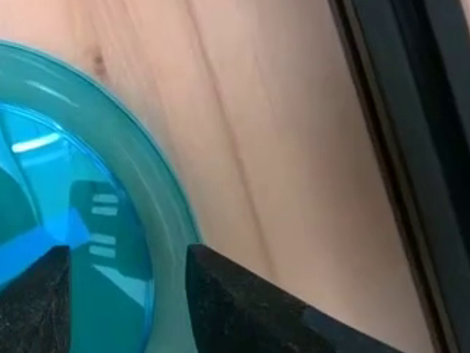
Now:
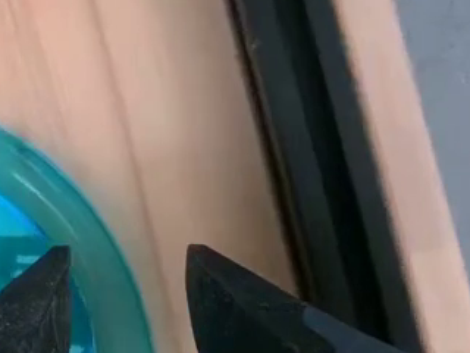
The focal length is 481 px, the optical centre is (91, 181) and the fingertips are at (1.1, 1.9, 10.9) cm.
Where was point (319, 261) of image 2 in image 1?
[413, 158]
